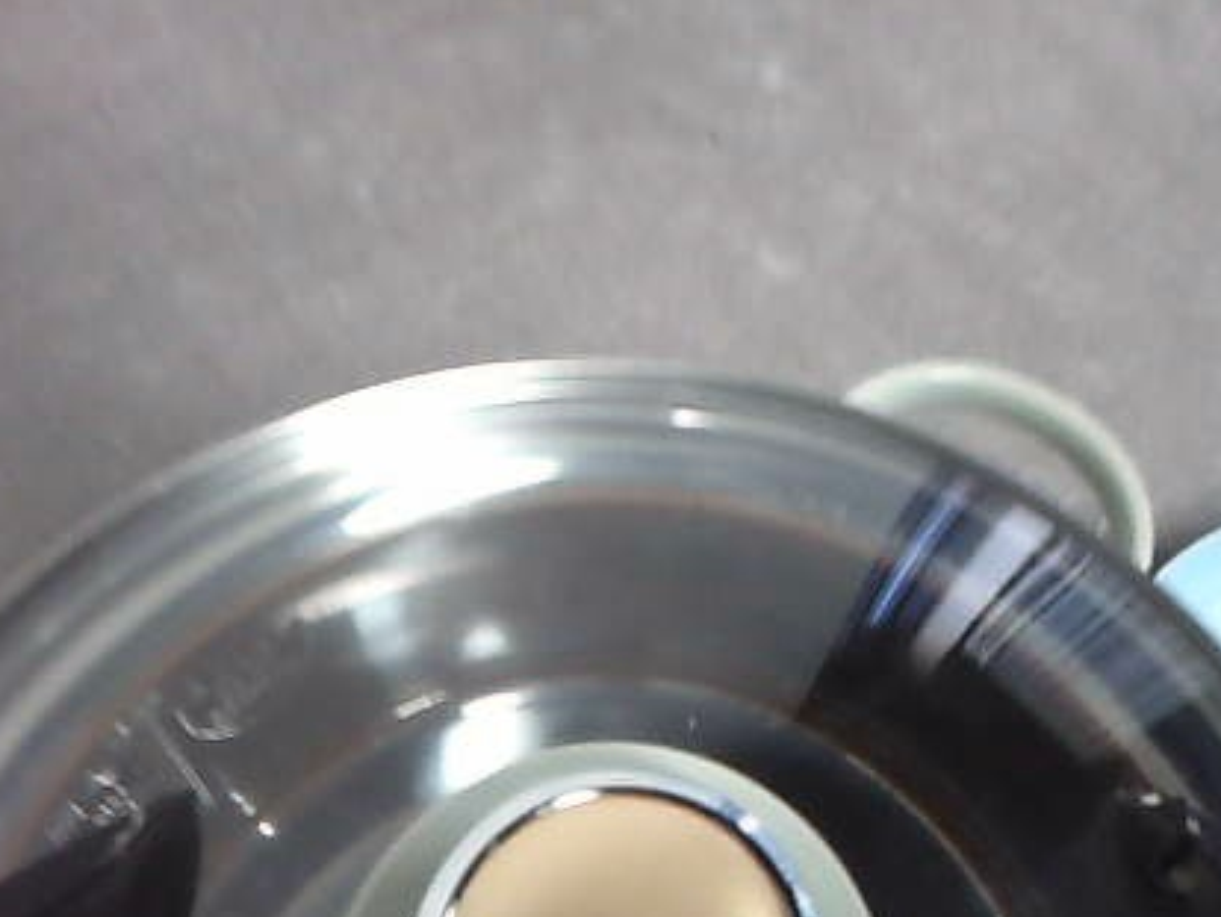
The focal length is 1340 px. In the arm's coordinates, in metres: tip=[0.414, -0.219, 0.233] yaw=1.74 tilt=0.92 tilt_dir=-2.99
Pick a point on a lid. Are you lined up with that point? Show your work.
Lid: at (703, 785)
Going straight down, the gripper lands at: (651, 905)
Error right in the image ≈ 0.007 m
Error up in the image ≈ 0.015 m
Image right, in the arm's axes = (cos(yaw), sin(yaw)) = (cos(1.74), sin(1.74)) = (-0.168, 0.986)
Image up, in the arm's axes = (-sin(yaw), cos(yaw)) = (-0.986, -0.168)
Move = error right × image right + error up × image up = 0.007 × (-0.168, 0.986) + 0.015 × (-0.986, -0.168) = (-0.016, 0.004) m
New position = tip + move = (0.414, -0.219) + (-0.016, 0.004) = (0.398, -0.215) m
Length of the move = √((-0.016)² + 0.004²) = 0.016 m
Lined up (within 0.02 m)? 0.016 < 0.02, so yes
